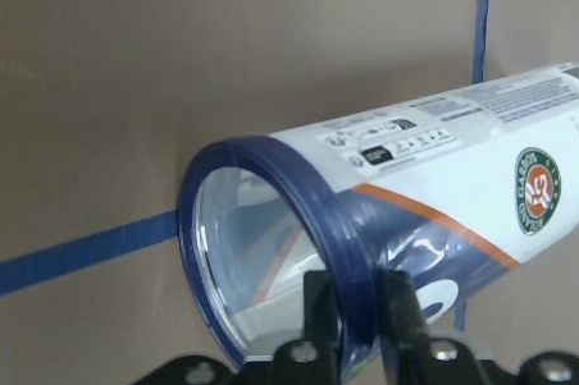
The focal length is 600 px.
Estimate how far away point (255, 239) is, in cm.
20.7
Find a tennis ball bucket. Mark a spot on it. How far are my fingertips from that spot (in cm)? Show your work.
Where the fingertips would meet: at (358, 305), depth: about 15.9 cm
Tennis ball bucket: at (446, 188), depth: about 17.0 cm
Ahead = object depth - fingertip depth = 17.0 - 15.9 = 1.1 cm
Right of the fingertips: about 2.6 cm
Down from the fingertips: about -3.1 cm
Straight-line distance = sqrt(ahead^2 + right^2 + down^2) = sqrt(1.1^2 + 2.6^2 + (-3.1)^2) = 4.2 cm
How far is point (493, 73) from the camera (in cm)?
30.5
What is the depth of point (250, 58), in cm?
20.4
